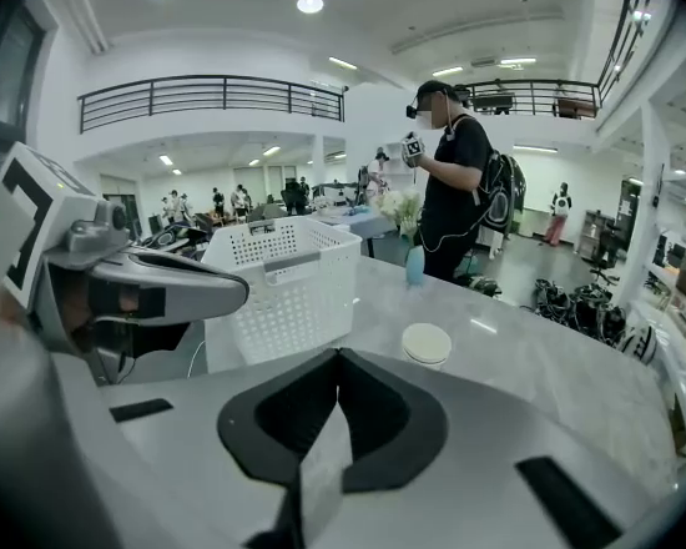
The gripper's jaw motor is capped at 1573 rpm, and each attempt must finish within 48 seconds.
(1) What is the Euclidean distance between the spot @ <425, 342> and the spot at pixel <228, 149>? In feet, please. Answer in a sentence.
Solution: The vector from the spot @ <425, 342> to the spot at pixel <228, 149> has a length of 18 feet.
(2) Distance of the spot at pixel <482, 262> from the lens? In feet, please. Answer in a sentence.
Solution: Relative to the camera, the spot at pixel <482, 262> sits at a depth of 8 feet.
(3) From this vantage point, how far off is the spot at pixel <187, 126>? In feet, please. Answer in a sentence.
Solution: The estimated depth of the spot at pixel <187, 126> from the camera is 8 feet.
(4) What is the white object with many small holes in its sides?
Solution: A plastic basket
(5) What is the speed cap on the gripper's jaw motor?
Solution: The jaw motor is capped at 1573 rpm.
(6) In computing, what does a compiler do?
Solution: A compiler translates source code written by a programmer into a form a computer can run, such as machine code.
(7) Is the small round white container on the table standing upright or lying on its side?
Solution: The small round white container is standing upright.
(8) What's the range from the camera to the spot at pixel <187, 137>? In feet, please. Answer in a sentence.
Solution: Seen from the camera, the spot at pixel <187, 137> lies at a depth of 8 feet.
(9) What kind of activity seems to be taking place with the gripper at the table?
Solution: Handling tabletop objects with a gripper
